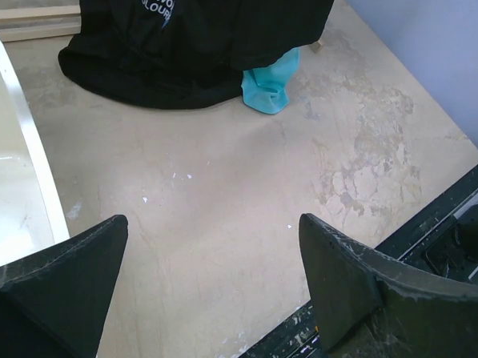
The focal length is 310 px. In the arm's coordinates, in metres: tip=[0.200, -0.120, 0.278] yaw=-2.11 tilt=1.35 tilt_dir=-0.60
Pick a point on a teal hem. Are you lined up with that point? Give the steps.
Teal hem: at (270, 86)
Spot straight below the gripper: (161, 295)
Gap right in the picture ≈ 0.154 m
Gap up in the picture ≈ 0.348 m
Picture right, in the arm's axes = (cos(yaw), sin(yaw)) = (cos(-2.11), sin(-2.11)) = (-0.513, -0.858)
Picture up, in the arm's axes = (-sin(yaw), cos(yaw)) = (0.858, -0.513)
Move = gap right × picture right + gap up × picture up = 0.154 × (-0.513, -0.858) + 0.348 × (0.858, -0.513) = (0.220, -0.311) m
Goal = tip + move = (0.200, -0.120) + (0.220, -0.311) = (0.420, -0.431) m
Distance to move = √(0.220² + (-0.311)²) = 0.381 m
Lined up (within 0.02 m)? 0.381 ≥ 0.02, so no
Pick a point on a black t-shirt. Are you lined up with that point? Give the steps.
Black t-shirt: at (186, 38)
Spot straight below the gripper: (161, 295)
Gap right in the picture ≈ -0.006 m (measured in the arm's xy plane; from this camera angle, the point appears right of the landing spot)
Gap up in the picture ≈ 0.324 m
Picture right, in the arm's axes = (cos(yaw), sin(yaw)) = (cos(-2.11), sin(-2.11)) = (-0.513, -0.858)
Picture up, in the arm's axes = (-sin(yaw), cos(yaw)) = (0.858, -0.513)
Move = gap right × picture right + gap up × picture up = -0.006 × (-0.513, -0.858) + 0.324 × (0.858, -0.513) = (0.281, -0.161) m
Goal = tip + move = (0.200, -0.120) + (0.281, -0.161) = (0.481, -0.281) m
Distance to move = √(0.281² + (-0.161)²) = 0.324 m
Lined up (within 0.02 m)? 0.324 ≥ 0.02, so no
